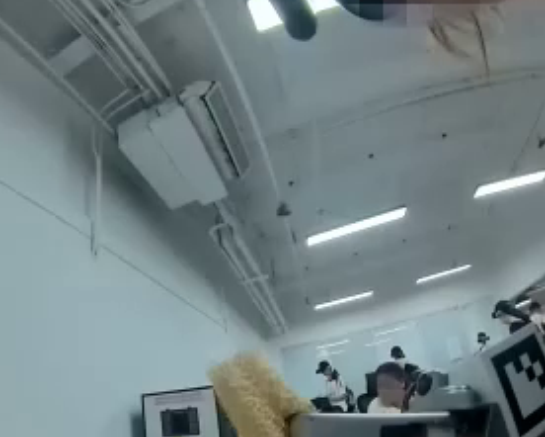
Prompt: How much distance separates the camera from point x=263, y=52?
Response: 241.9 cm, roughly.

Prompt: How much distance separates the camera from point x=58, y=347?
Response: 89.9 cm, roughly.

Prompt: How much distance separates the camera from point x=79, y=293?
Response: 117.6 cm, roughly.

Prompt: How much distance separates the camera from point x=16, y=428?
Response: 54.5 cm, roughly.

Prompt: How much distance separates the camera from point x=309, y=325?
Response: 569.2 cm, roughly.

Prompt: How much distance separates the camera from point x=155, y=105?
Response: 200.0 cm, roughly.

